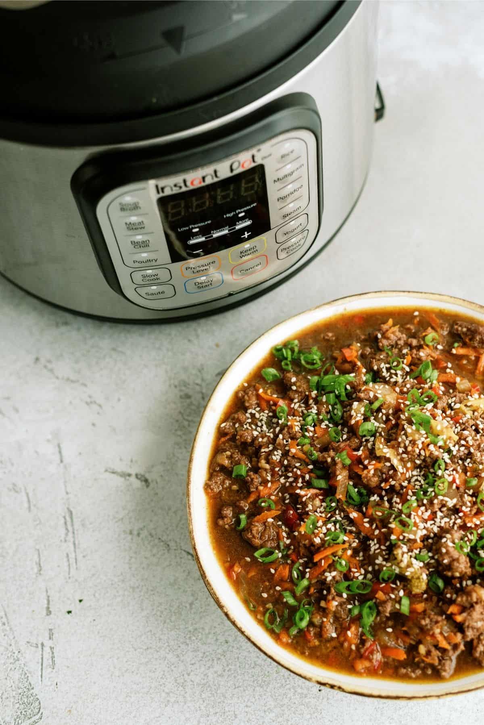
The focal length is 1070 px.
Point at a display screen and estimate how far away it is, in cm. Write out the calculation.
Position in the image: (216, 215)
Edge pixels: (165, 236), (265, 193)
Size in the image = sqrt((265 - 165)**2 + (236 - 193)**2) = 109 px
Physical size ~ 6.3 cm
Depth = focal length * physical size / size in the image = 1070 * 6.3 / 109 = 61.8 cm
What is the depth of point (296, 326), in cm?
70.9
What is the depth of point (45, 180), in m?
0.595
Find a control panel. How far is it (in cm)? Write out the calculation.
Position in the image: (213, 224)
Edge pixels: (113, 265), (316, 180)
Size in the image = sqrt((316 - 113)**2 + (265 - 180)**2) = 220 px
Physical size ~ 12.8 cm
Depth = focal length * physical size / size in the image = 1070 * 12.8 / 220 = 62.3 cm
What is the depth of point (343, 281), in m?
0.775
